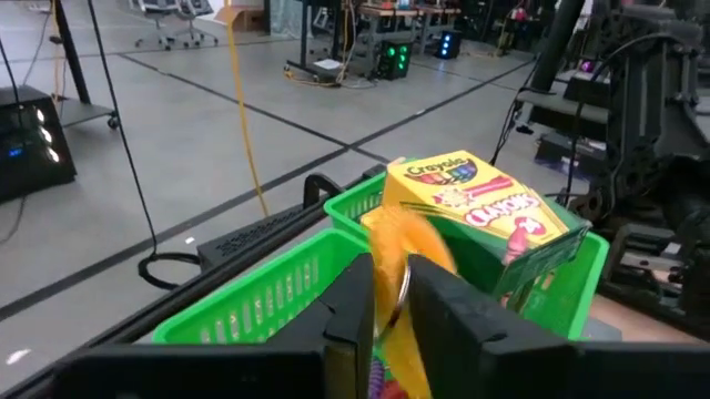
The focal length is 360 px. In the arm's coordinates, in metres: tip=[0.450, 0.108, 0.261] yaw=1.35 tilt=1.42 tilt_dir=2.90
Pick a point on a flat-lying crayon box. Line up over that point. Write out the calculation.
Flat-lying crayon box: pixel (511, 234)
Going straight down, the gripper lands at: (391, 265)
Gap right in the image: about 0.071 m
Gap up in the image: about 0.065 m
Image right, in the arm's axes = (cos(yaw), sin(yaw)) = (cos(1.35), sin(1.35)) = (0.219, 0.976)
Image up, in the arm's axes = (-sin(yaw), cos(yaw)) = (-0.976, 0.219)
Move = gap right * image right + gap up * image up = 0.071 * (0.219, 0.976) + 0.065 * (-0.976, 0.219) = (-0.048, 0.084) m
Goal = tip + move = (0.450, 0.108) + (-0.048, 0.084) = (0.402, 0.192) m
Distance to move = sqrt((-0.048)^2 + 0.084^2) = 0.097 m
Lined up before moving (within 0.02 m)? 0.097 >= 0.02, so no
